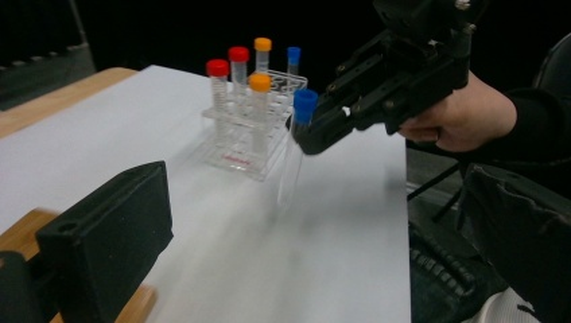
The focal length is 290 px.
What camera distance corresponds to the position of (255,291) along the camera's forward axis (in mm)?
243

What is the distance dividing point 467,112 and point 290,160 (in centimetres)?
14.0

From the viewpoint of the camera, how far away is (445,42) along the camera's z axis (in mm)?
195

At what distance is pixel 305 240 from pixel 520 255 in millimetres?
233

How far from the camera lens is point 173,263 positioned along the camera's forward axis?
25.5cm

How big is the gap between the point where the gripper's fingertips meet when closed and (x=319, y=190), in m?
0.240

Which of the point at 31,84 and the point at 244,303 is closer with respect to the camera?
the point at 244,303

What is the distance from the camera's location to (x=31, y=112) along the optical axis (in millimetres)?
451

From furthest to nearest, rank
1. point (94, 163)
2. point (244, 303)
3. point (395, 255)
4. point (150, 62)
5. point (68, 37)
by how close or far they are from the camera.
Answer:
point (68, 37), point (150, 62), point (94, 163), point (395, 255), point (244, 303)

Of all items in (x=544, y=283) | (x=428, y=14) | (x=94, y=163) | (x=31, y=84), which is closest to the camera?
(x=544, y=283)

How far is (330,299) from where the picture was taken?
243 millimetres

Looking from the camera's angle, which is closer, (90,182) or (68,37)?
(90,182)

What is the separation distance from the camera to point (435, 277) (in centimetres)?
30.5

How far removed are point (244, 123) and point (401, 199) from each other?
0.207 meters

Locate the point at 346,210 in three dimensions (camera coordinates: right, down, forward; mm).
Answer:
(70, 55, 327)

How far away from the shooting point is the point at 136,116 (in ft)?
1.430

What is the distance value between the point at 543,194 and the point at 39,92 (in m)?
2.163

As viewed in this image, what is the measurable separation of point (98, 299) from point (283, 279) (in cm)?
21.4

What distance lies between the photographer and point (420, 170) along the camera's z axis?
135.3 cm

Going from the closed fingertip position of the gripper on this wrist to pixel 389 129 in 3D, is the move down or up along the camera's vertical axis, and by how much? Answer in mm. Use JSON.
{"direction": "up", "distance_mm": 29}

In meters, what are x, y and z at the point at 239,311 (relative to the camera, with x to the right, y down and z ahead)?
(-0.036, 0.118, 0.228)

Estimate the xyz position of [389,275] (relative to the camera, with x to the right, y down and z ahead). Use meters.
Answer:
(0.097, 0.105, 0.266)

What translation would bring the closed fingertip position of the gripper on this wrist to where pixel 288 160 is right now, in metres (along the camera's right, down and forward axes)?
(-0.007, -0.007, 0.120)

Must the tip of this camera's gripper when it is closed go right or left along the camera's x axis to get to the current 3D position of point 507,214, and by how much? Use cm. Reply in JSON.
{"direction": "right", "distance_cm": 4.2}

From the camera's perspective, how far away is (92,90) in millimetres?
526

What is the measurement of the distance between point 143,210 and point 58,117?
45.2 cm

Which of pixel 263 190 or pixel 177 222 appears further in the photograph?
pixel 263 190
